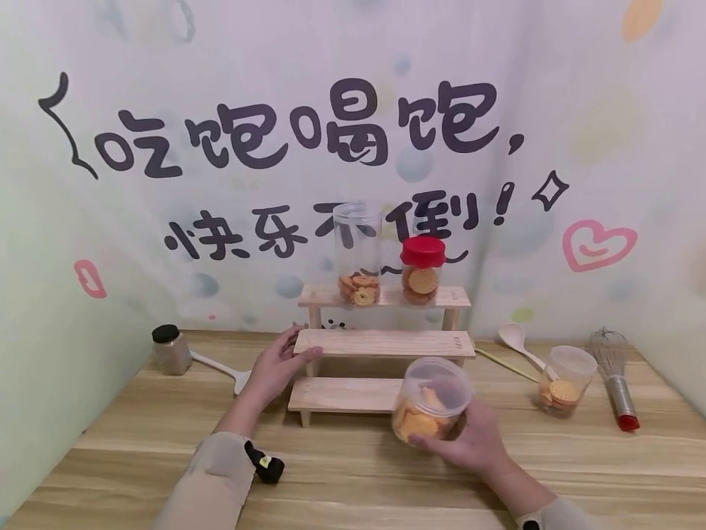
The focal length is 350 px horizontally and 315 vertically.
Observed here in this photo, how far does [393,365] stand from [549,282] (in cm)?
36.6

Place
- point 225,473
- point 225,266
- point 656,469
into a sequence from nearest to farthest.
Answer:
point 225,473
point 656,469
point 225,266

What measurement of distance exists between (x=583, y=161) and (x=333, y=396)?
58.7cm

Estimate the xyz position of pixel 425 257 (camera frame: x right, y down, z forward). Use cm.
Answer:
(11.3, -1.3, 53.7)

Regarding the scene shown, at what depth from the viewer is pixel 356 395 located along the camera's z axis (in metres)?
0.55

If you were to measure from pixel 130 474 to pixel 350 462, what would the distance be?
31.7 cm

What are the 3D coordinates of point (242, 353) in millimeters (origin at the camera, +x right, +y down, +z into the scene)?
(-220, 196, 708)

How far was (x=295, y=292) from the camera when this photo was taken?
730mm

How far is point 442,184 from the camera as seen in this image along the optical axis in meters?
0.57

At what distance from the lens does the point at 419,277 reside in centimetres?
56.3

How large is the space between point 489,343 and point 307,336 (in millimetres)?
402

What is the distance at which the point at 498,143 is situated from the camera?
0.53 metres

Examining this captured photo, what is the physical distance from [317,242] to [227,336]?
0.30 metres

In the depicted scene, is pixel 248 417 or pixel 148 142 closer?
pixel 248 417

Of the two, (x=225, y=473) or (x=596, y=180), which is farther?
(x=596, y=180)

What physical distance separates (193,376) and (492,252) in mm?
624

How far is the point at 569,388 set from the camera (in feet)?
1.87

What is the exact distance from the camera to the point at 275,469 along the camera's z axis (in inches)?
19.23

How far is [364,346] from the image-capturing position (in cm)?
58.5

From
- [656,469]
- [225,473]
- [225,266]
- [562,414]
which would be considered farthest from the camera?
[225,266]

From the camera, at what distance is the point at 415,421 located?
46.9 centimetres

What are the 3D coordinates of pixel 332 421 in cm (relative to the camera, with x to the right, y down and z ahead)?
(-3.2, 28.2, 57.3)

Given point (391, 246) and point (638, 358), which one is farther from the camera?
point (638, 358)
